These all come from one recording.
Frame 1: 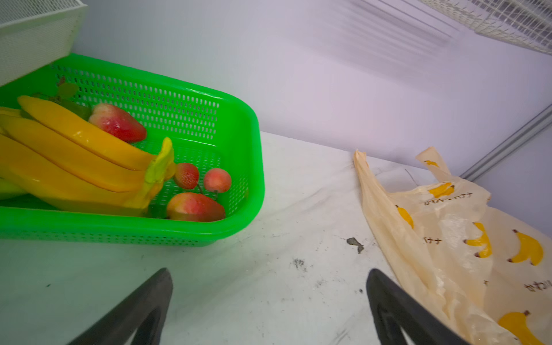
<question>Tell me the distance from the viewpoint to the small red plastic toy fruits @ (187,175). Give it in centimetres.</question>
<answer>28.3</answer>
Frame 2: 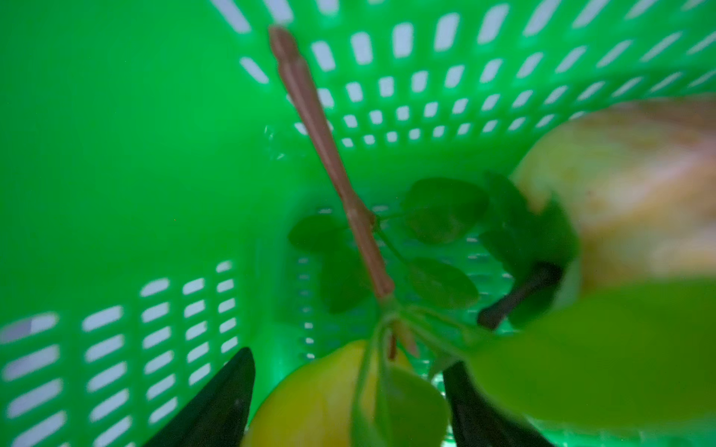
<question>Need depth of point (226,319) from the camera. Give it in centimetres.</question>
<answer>9.7</answer>
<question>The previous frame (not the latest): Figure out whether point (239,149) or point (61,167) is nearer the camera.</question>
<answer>point (61,167)</answer>
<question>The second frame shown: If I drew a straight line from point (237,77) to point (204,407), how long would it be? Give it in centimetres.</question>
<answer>8.4</answer>
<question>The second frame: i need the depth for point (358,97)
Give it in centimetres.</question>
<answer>8.0</answer>
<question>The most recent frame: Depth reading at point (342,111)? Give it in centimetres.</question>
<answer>8.4</answer>
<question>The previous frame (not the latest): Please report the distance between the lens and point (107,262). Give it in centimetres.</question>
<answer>21.3</answer>
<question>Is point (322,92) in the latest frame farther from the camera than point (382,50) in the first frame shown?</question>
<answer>No.</answer>
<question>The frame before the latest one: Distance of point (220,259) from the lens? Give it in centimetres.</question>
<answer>25.5</answer>
